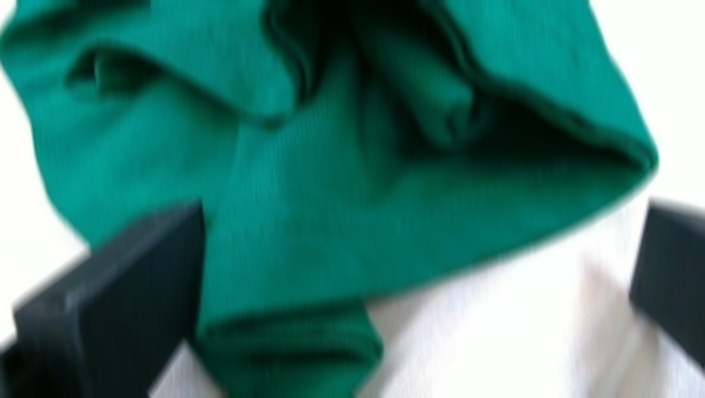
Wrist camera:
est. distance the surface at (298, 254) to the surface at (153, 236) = 0.022 metres
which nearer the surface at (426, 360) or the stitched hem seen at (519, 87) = The stitched hem seen at (519, 87)
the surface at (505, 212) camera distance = 0.088 metres
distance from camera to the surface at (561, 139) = 0.087 metres
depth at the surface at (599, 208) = 0.085 metres
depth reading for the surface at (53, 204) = 0.094 metres
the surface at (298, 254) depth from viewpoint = 0.074 metres
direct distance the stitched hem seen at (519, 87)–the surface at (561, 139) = 0.026 metres
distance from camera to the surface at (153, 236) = 0.069 metres
